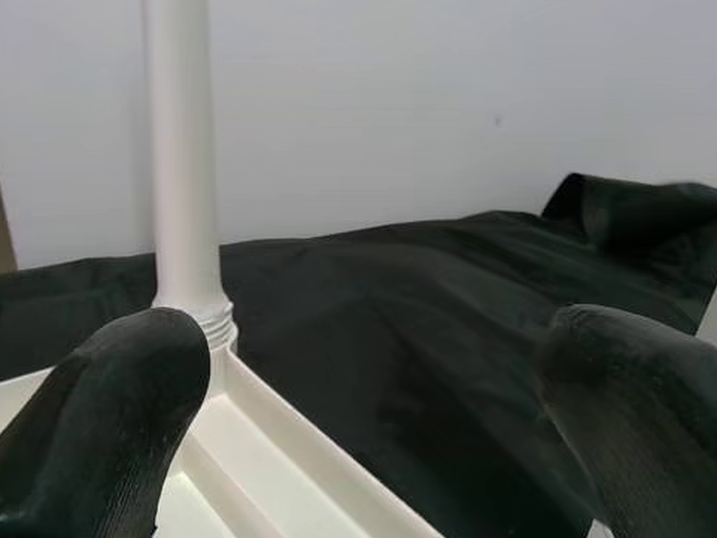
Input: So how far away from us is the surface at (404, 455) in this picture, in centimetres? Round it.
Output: 29 centimetres.
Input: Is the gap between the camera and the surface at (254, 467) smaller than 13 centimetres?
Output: No.
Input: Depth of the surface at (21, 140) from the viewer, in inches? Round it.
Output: 17 inches.
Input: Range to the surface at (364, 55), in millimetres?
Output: 534 millimetres.
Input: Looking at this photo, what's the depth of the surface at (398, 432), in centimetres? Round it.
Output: 31 centimetres.
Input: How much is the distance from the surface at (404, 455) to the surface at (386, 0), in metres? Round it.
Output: 0.39 metres.
